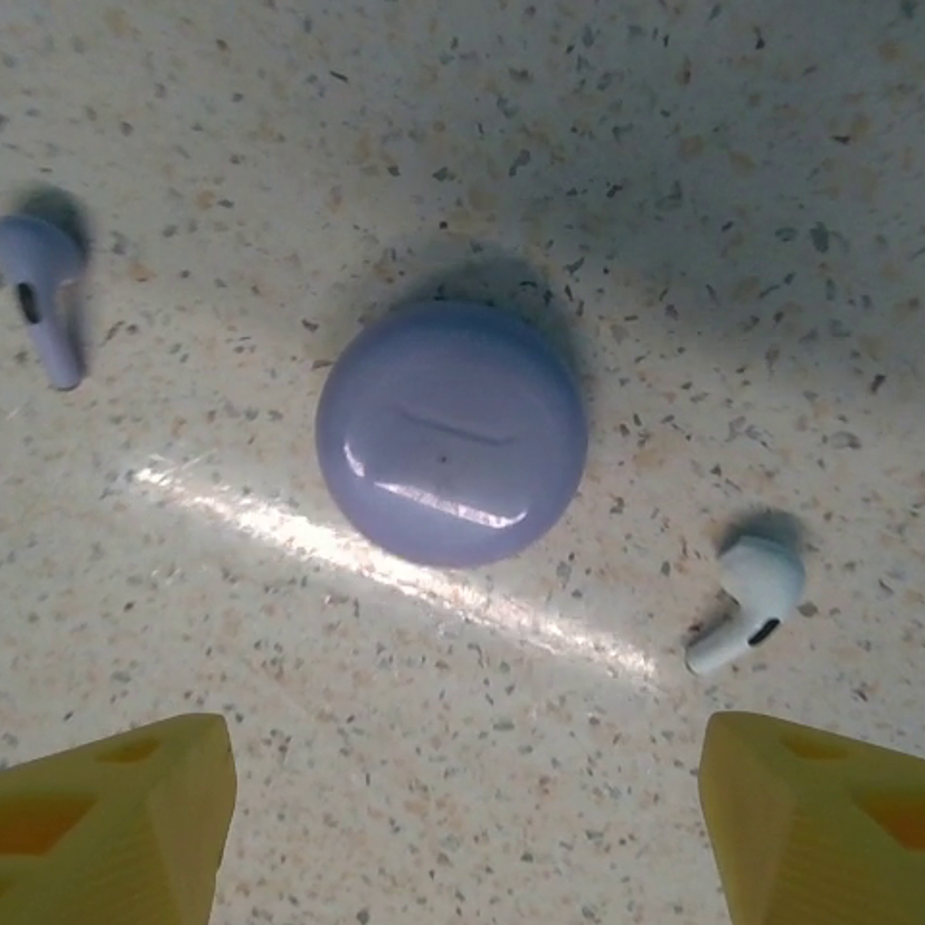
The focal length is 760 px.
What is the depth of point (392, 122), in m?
0.132
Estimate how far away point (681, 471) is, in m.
0.148
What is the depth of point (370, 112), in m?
0.132
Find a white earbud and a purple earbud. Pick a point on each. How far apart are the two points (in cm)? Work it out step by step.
White earbud: at (750, 598), depth ≈ 14.5 cm
Purple earbud: at (41, 290), depth ≈ 13.5 cm
Gap in the image plane ≈ 14.3 cm
Depth gap = 14.5 - 13.5 = 1.0 cm
Straight-line distance = sqrt(gap in the image plane^2 + depth gap^2) = sqrt(14.3^2 + 1.0^2) = 14.3 cm
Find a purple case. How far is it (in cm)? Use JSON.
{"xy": [451, 434], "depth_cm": 13.2}
